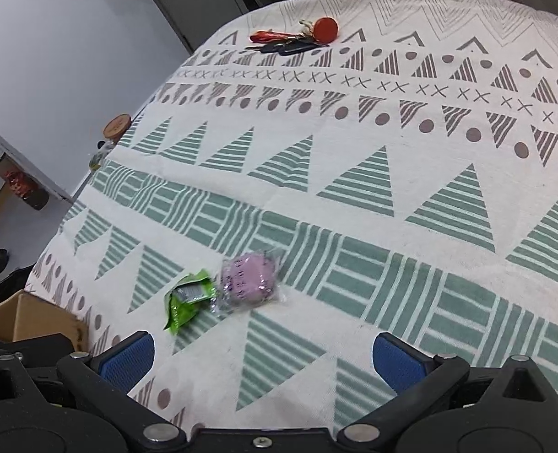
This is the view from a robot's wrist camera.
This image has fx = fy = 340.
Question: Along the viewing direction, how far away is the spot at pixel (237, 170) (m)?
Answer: 0.361

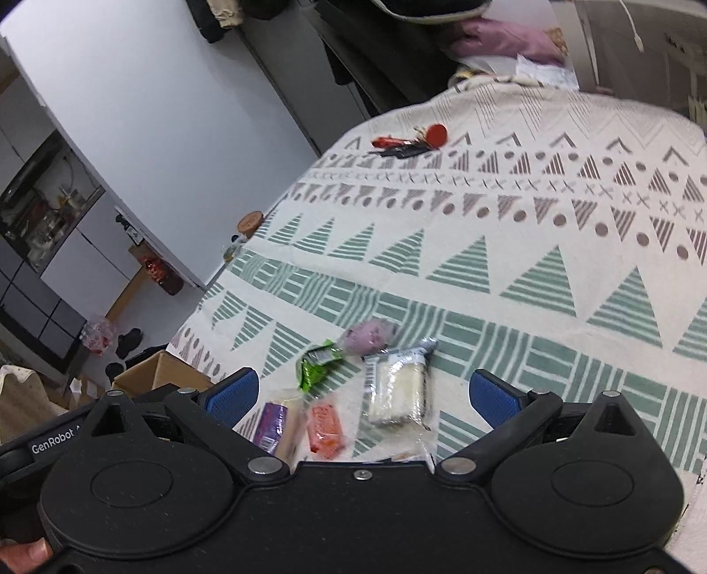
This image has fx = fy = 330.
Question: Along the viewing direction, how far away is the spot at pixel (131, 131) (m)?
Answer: 1.014

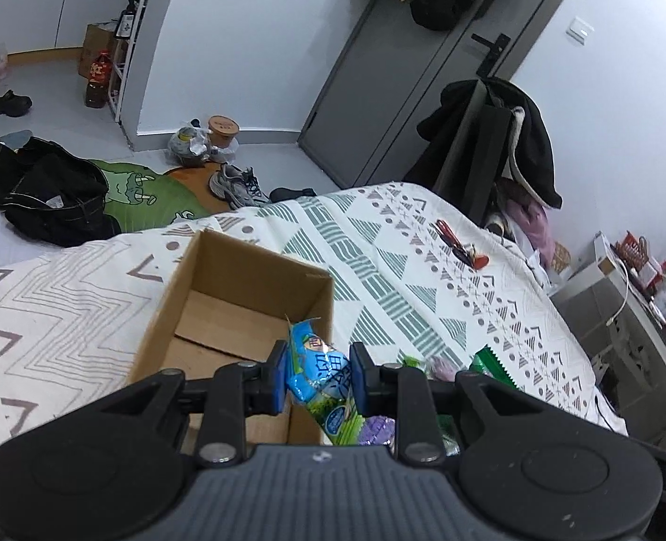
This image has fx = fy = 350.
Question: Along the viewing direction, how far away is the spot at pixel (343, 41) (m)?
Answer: 1.463

